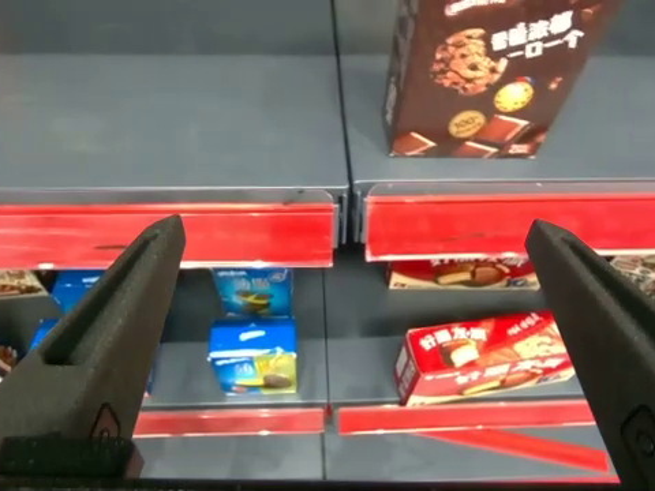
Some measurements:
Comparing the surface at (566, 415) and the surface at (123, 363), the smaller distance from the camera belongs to the surface at (123, 363).
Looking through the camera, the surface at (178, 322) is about 24.5 inches away.
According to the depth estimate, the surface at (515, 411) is 23.3 inches from the camera.
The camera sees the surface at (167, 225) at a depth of 4.4 inches.
